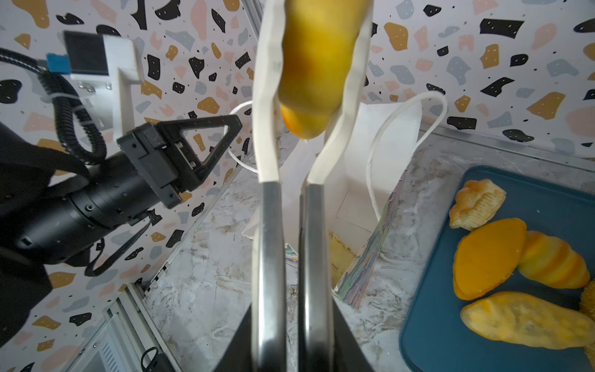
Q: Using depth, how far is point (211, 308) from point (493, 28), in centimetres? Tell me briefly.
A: Going straight from point (211, 308) to point (493, 28) covers 72.5 cm.
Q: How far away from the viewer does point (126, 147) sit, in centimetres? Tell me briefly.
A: The depth at point (126, 147) is 16.0 cm.
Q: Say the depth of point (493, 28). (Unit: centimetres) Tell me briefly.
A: Along the camera's viewing axis, point (493, 28) is 34.0 cm out.
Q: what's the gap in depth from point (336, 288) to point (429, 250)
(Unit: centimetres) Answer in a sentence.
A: With point (336, 288) set to zero depth, point (429, 250) sits at 21.2 cm.
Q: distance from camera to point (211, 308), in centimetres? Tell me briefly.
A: The image puts point (211, 308) at a depth of 46.6 cm.
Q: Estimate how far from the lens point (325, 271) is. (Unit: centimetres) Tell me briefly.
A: Measured from the camera, point (325, 271) is 6.2 cm away.
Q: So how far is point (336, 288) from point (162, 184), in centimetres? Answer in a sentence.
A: Taking depth into account, point (336, 288) and point (162, 184) are 16.7 cm apart.
